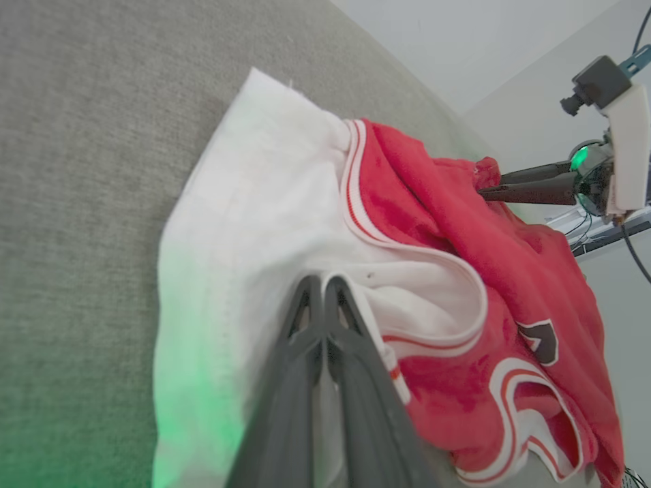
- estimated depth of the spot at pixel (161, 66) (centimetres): 11.5
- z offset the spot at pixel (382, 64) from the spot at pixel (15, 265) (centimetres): 18.5
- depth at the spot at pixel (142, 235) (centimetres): 9.1
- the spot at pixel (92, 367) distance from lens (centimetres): 7.6
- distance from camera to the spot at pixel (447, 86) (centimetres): 65.1
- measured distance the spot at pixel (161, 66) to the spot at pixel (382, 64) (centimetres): 19.2
